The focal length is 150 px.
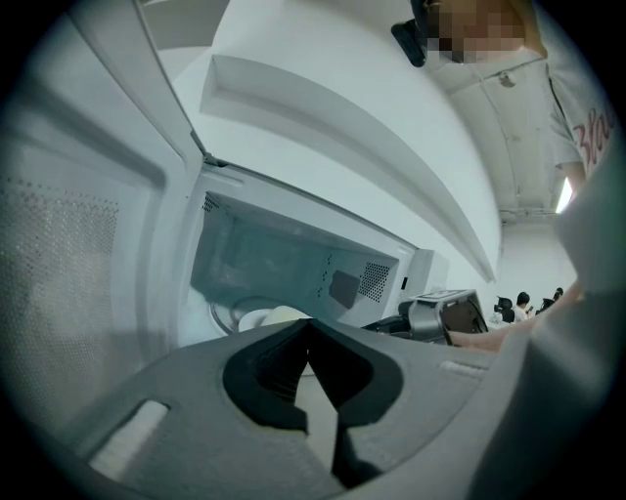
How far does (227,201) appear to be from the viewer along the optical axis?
13.9cm

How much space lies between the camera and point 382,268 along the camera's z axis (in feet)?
0.827

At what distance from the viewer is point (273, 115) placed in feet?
1.455

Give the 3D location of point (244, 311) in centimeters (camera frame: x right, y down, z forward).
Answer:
(-13.0, 12.4, 26.1)

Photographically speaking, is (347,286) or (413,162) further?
(413,162)

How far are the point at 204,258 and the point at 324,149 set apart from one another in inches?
21.98

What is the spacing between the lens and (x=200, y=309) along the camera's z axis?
0.636 feet

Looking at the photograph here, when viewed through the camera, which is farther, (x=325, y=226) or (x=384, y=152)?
(x=384, y=152)

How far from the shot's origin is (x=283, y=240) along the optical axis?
0.419m

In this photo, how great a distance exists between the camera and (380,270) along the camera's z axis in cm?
25.4

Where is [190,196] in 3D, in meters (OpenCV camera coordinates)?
(-0.108, -0.046, 0.107)

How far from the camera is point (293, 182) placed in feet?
1.626

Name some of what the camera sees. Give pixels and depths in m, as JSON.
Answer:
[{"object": "plate", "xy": [257, 316], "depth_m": 0.213}]

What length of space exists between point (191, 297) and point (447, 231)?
1476mm

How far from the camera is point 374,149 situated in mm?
583

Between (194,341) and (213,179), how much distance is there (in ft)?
0.636

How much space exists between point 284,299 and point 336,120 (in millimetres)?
692

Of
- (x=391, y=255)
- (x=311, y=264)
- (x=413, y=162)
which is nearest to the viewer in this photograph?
(x=391, y=255)
